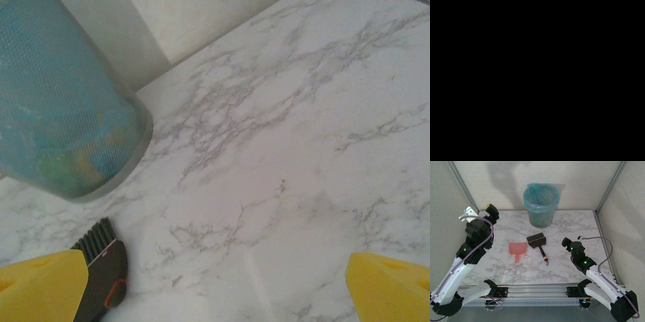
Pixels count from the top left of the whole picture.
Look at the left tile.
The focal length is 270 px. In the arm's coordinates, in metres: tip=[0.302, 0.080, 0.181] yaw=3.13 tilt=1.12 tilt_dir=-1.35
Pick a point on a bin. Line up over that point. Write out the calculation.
Bin: pixel (61, 114)
Going straight down, the gripper lands at: (307, 318)
Gap right in the picture ~ -0.201 m
Gap up in the picture ~ 0.190 m
Picture right, in the arm's axes = (cos(yaw), sin(yaw)) = (cos(3.13), sin(3.13)) = (-1.000, 0.012)
Picture up, in the arm's axes = (-sin(yaw), cos(yaw)) = (-0.012, -1.000)
Move = gap right * picture right + gap up * picture up = -0.201 * (-1.000, 0.012) + 0.190 * (-0.012, -1.000) = (0.199, -0.192) m
Target = tip + move = (0.302, 0.080) + (0.199, -0.192) = (0.501, -0.112) m
Length of the move = sqrt(0.199**2 + (-0.192)**2) = 0.277 m
Already lined up (within 0.02 m)? 0.277 >= 0.02, so no
